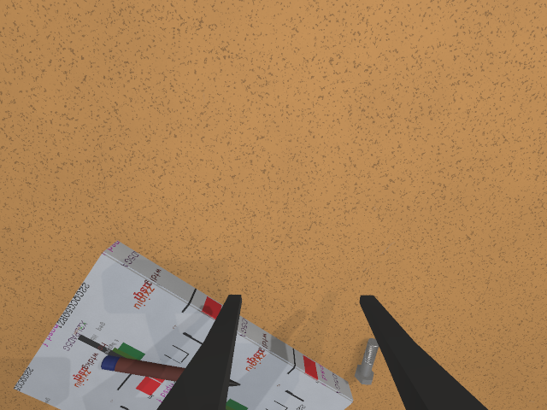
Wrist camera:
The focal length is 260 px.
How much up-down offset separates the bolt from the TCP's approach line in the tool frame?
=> Roughly 0.077 m down.
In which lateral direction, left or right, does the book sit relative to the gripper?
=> My answer: left.
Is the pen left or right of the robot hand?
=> My answer: left.
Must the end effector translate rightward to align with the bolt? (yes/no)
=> Yes.
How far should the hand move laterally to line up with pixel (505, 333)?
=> Roughly 0.161 m right.
